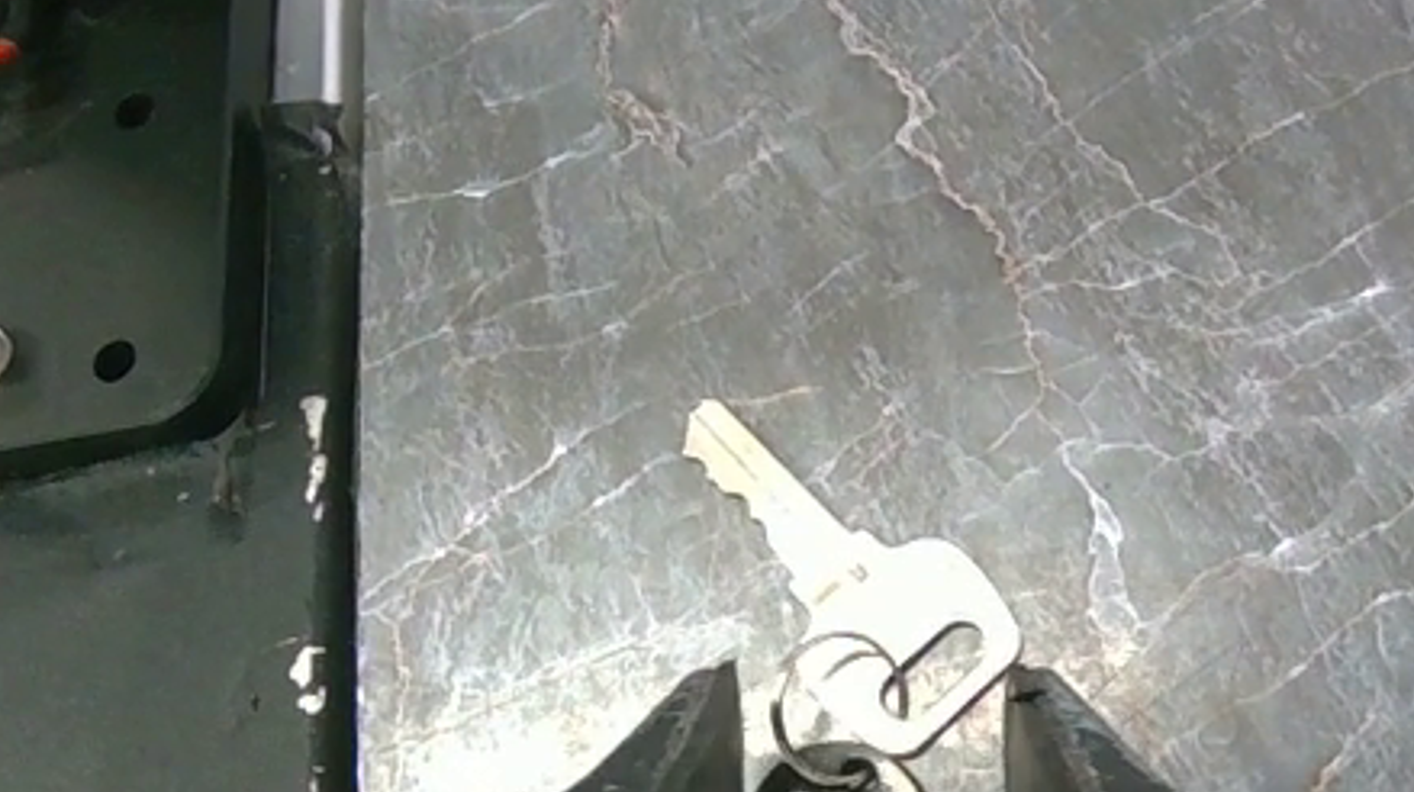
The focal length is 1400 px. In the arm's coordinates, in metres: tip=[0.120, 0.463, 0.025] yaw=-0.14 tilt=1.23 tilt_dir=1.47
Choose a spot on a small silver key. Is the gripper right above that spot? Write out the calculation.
Small silver key: pixel (897, 597)
Spot straight below the gripper: (888, 726)
Gap right in the picture ≈ 0.001 m
Gap up in the picture ≈ 0.016 m
Picture right, in the arm's axes = (cos(yaw), sin(yaw)) = (cos(-0.14), sin(-0.14)) = (0.990, -0.140)
Picture up, in the arm's axes = (-sin(yaw), cos(yaw)) = (0.140, 0.990)
Move = gap right × picture right + gap up × picture up = 0.001 × (0.990, -0.140) + 0.016 × (0.140, 0.990) = (0.003, 0.016) m
Target = tip + move = (0.120, 0.463) + (0.003, 0.016) = (0.123, 0.479) m
Length of the move = √(0.003² + 0.016²) = 0.016 m
Lined up (within 0.02 m)? 0.016 < 0.02, so yes
